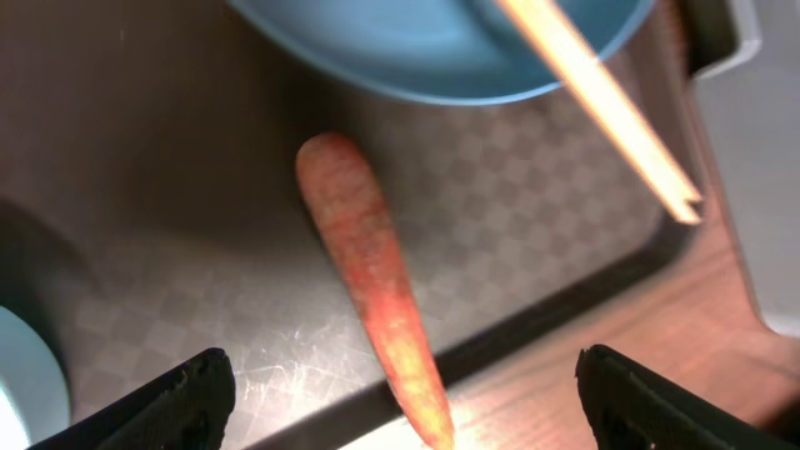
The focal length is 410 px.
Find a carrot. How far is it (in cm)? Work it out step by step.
Position in the image: (340, 188)
Opposite edges: (355, 305), (408, 281)
Apparent size = sqrt((408 - 355)**2 + (305 - 281)**2) = 58 px
Real size ~ 2.2 cm
Depth = focal length * real size / apparent size = 410 * 2.2 / 58 = 15.6 cm
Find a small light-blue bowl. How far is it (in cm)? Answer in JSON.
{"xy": [438, 51], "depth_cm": 18.2}
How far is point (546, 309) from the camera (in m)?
0.20
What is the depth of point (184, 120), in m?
0.16
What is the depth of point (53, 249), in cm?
14.7
